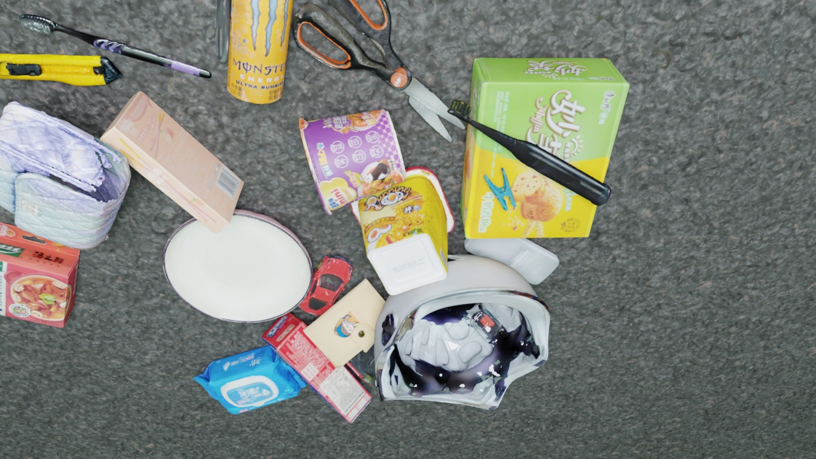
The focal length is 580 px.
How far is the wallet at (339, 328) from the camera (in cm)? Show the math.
Edges: (321, 351), (384, 299)
Actual span ~ 11.6 cm
Apparent span = sqrt((384 - 321)**2 + (351 - 299)**2) = 82 px
Distance from the camera = focal length * actual span / apparent span = 580 * 11.6 / 82 = 82.0 cm
